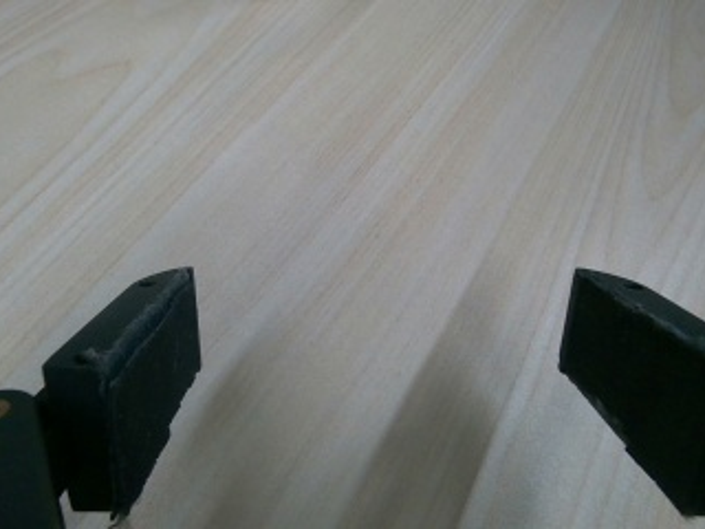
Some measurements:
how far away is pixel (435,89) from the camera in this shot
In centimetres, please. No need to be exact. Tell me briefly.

17 centimeters or so.

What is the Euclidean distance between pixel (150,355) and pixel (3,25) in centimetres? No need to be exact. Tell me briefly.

My estimate is 16 centimeters.

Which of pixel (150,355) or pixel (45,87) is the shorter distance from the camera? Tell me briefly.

Pixel (150,355) is the nearer one.

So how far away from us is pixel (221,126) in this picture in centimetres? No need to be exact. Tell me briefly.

The camera is 15 centimeters from pixel (221,126).

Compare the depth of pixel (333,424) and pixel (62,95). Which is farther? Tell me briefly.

Pixel (62,95), it's more distant.

